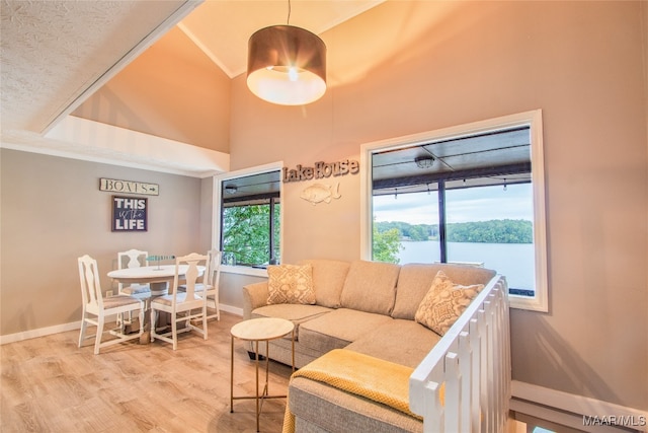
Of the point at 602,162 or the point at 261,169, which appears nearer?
the point at 602,162

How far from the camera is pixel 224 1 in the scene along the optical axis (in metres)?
3.95

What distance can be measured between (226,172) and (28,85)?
116 inches

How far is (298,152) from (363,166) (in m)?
1.09

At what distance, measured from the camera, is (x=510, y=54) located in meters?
2.62

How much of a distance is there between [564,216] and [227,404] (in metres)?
3.00

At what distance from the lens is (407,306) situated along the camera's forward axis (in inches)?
106

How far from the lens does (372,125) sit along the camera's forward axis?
3426 mm

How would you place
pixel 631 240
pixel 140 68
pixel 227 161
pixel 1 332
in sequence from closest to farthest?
pixel 631 240
pixel 1 332
pixel 140 68
pixel 227 161

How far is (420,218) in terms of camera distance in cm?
433

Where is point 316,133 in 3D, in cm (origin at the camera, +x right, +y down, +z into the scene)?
(-10, -109, 390)

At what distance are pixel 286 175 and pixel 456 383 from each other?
3602mm

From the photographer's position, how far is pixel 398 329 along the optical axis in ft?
7.80

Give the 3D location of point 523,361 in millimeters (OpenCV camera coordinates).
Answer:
(1645, 1191, 2451)

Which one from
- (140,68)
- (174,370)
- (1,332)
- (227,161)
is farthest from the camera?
(227,161)

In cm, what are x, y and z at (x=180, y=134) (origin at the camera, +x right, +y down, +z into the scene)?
(-223, -127, 463)

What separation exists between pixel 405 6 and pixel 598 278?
3.13m

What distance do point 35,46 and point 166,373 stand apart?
267 cm

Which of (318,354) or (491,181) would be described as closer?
(318,354)

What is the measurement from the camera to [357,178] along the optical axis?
3492 mm

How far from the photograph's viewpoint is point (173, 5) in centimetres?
149

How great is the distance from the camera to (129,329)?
3791 millimetres

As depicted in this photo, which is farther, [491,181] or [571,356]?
[491,181]
